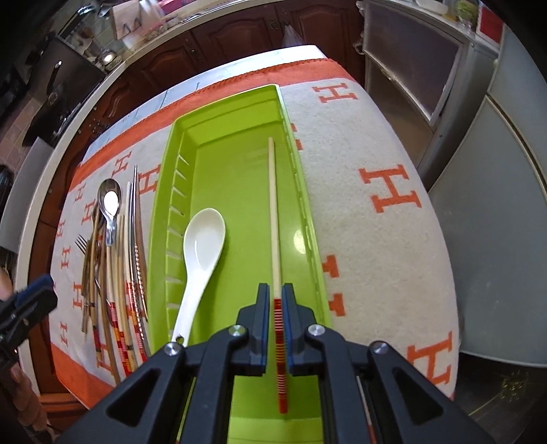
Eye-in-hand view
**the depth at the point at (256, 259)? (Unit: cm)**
approximately 16.1 cm

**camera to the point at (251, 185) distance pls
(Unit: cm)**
approximately 18.5 cm

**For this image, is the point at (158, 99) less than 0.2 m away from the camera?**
no

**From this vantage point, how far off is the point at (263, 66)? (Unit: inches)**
approximately 10.9 in

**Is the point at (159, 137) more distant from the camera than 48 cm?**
no

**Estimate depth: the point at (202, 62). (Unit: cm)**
approximately 67.0 cm

